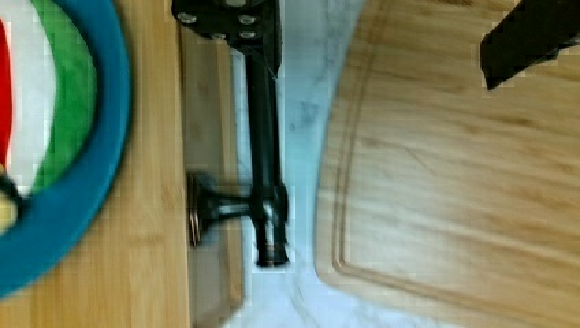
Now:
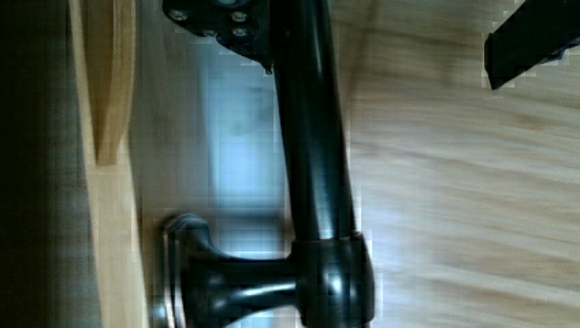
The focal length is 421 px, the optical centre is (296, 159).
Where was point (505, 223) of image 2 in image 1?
[451, 189]
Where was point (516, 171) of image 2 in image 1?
[459, 158]
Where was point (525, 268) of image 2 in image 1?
[463, 216]
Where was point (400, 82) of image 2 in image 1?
[391, 103]
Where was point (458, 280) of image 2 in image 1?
[421, 221]
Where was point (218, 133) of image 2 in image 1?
[282, 130]
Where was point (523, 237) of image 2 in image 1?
[462, 197]
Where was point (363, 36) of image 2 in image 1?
[370, 75]
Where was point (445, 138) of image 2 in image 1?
[416, 137]
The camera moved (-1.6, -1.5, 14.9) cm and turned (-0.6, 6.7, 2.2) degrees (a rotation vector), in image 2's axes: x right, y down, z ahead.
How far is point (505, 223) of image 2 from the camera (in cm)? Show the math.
Same point in image 1: (451, 189)
Lens distortion: small
With the camera's turn undone = (451, 189) rotated by (0.6, -6.7, -2.2) degrees = (398, 179)
Shift in x = 398 - 505 = -107 px
Pixels from centre = 398 - 296 = 102 px
Depth = (focal length · move right - pixels from centre · move ahead) / shift = (421 · (-1.6) - 102 · 14.9) / (-107) = (-673.6 - 1519.8) / (-107) = -2193.4 / (-107) = 20.5 cm
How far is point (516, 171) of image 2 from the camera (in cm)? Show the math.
Same point in image 1: (459, 158)
Lens distortion: small
With the camera's turn undone = (459, 158) rotated by (0.6, -6.7, -2.2) degrees = (404, 149)
Shift in x = 404 - 516 = -112 px
Pixels from centre = 404 - 296 = 108 px
Depth = (focal length · move right - pixels from centre · move ahead) / shift = (421 · (-1.6) - 108 · 14.9) / (-112) = (-673.6 - 1609.2) / (-112) = -2282.8 / (-112) = 20.4 cm
